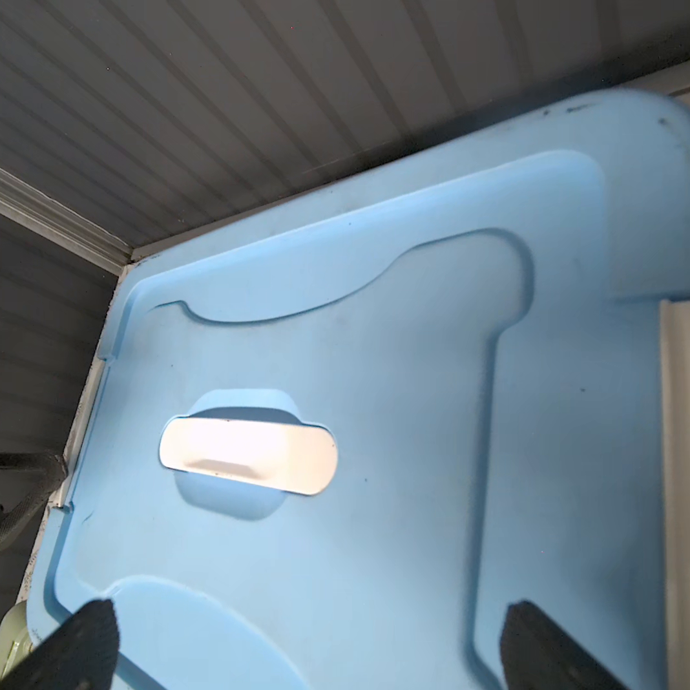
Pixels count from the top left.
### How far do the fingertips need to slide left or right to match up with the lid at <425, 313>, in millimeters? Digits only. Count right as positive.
42

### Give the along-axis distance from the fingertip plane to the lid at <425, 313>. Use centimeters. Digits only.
8.4

